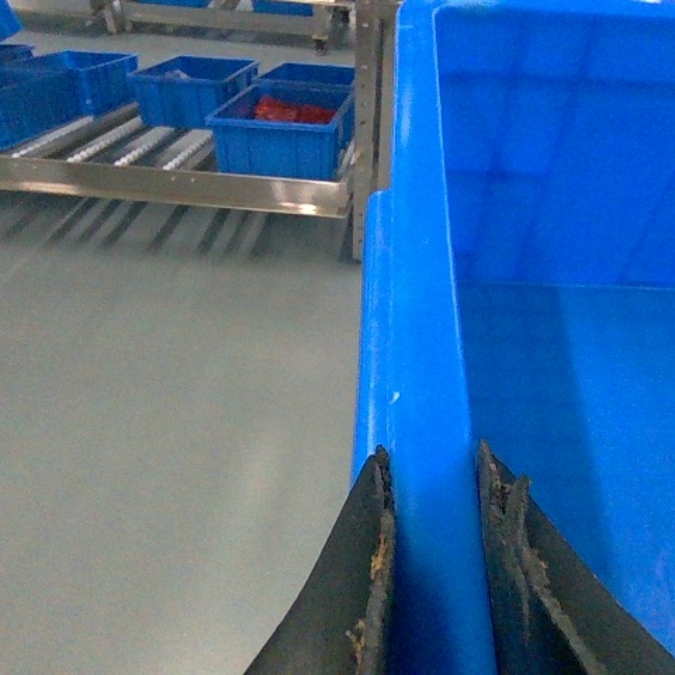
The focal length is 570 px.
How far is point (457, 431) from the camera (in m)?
0.100
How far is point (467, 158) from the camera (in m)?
0.266
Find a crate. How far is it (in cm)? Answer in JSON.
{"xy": [182, 90], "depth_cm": 185.4}
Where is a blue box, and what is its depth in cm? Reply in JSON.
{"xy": [251, 146], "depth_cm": 147.2}
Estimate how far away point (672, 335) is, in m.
0.322
